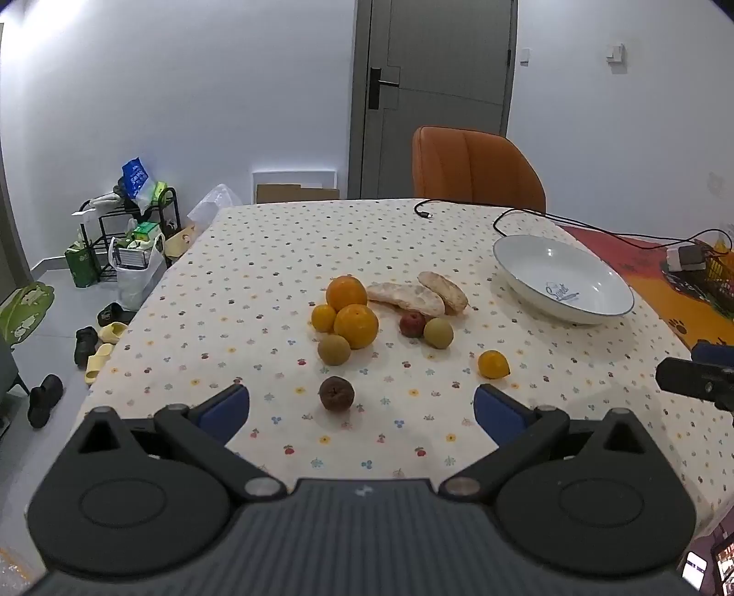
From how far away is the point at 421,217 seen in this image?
62.2cm

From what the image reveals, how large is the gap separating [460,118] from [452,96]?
0.444 ft

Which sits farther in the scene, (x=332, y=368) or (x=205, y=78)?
(x=205, y=78)

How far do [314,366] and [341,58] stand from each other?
69.20 inches

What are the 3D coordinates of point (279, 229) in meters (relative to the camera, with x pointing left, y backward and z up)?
(0.138, -0.535, 0.125)

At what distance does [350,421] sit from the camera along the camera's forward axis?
24.5 centimetres

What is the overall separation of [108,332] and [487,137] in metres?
1.76

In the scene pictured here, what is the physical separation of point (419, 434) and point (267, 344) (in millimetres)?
160

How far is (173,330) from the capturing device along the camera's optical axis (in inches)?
12.33

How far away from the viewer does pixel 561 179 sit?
4.256 ft

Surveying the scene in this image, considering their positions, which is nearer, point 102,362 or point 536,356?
point 536,356

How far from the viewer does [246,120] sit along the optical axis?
155.4 cm

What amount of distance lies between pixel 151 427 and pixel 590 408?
1.062 feet

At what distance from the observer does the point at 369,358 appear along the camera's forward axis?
0.993 ft

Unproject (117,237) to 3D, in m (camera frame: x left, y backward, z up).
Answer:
(1.475, -1.628, 0.411)

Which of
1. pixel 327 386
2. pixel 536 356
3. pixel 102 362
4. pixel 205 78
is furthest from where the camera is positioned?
pixel 205 78

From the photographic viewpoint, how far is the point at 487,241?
1.790ft

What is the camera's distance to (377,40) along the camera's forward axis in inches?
54.42

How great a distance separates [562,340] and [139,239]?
5.986 feet

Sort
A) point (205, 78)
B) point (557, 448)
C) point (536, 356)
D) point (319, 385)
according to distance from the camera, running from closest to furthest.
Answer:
point (557, 448) → point (319, 385) → point (536, 356) → point (205, 78)

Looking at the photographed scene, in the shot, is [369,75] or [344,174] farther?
[344,174]

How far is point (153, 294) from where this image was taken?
36.3 centimetres

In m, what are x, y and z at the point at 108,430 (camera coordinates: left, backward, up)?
(0.070, -0.070, -0.034)
